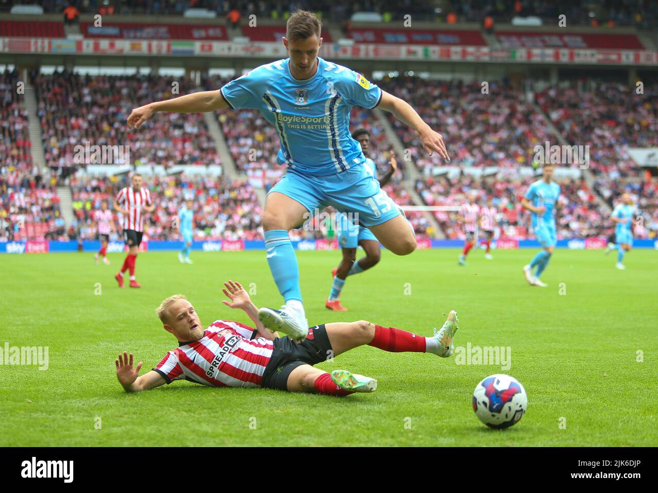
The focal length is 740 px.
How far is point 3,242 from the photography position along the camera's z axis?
32848mm

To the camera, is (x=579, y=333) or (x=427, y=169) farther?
(x=427, y=169)

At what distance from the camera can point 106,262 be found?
24.6m

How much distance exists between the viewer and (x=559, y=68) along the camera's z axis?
173 ft

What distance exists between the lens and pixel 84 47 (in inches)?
1728

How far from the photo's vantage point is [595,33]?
51298 mm

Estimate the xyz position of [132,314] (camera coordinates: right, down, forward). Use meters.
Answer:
(-2.89, 1.00, 10.91)

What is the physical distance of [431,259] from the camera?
2799cm

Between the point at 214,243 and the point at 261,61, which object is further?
the point at 261,61

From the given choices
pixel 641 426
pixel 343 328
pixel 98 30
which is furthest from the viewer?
pixel 98 30

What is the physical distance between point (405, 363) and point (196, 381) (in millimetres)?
2132

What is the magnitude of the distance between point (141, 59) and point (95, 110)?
5861mm

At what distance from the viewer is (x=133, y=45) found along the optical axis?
44717 mm

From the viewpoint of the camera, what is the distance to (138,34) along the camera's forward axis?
149 feet

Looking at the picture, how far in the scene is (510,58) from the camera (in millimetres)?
48846

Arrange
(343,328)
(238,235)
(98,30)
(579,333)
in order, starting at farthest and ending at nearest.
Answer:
(98,30), (238,235), (579,333), (343,328)

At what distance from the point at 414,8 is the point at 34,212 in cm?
2943

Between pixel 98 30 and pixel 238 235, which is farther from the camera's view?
pixel 98 30

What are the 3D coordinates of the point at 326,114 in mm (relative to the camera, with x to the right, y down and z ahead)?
(-21, -1100, 6141)

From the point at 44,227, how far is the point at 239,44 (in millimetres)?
17666

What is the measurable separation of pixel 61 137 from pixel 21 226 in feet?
27.2

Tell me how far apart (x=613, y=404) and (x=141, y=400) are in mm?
3375

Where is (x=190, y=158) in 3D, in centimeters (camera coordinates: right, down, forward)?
(-780, -497, 4171)
